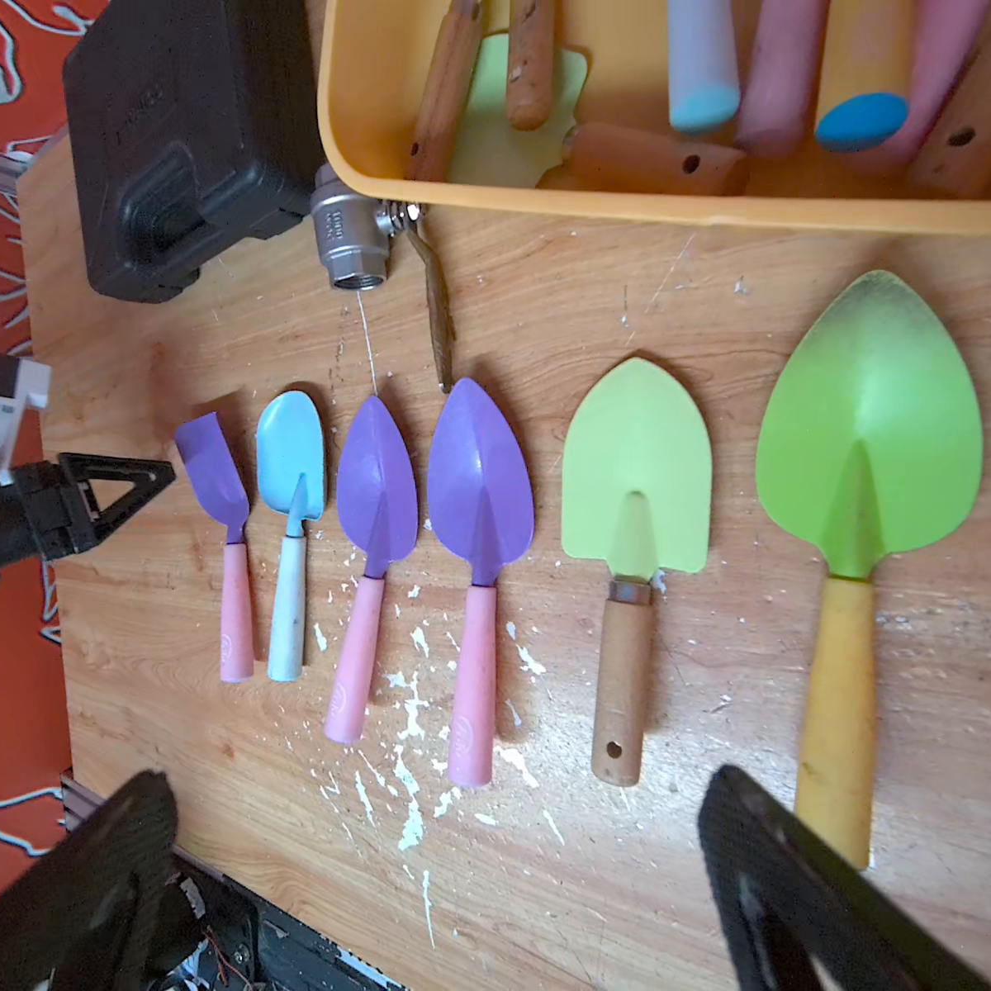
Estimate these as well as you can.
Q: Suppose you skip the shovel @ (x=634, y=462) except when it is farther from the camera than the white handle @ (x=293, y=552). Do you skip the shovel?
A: yes
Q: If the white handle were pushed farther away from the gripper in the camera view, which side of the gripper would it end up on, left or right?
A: left
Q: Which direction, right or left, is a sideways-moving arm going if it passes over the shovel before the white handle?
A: left
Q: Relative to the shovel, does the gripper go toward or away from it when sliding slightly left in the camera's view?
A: away from
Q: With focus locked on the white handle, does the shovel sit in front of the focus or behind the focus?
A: in front of the focus
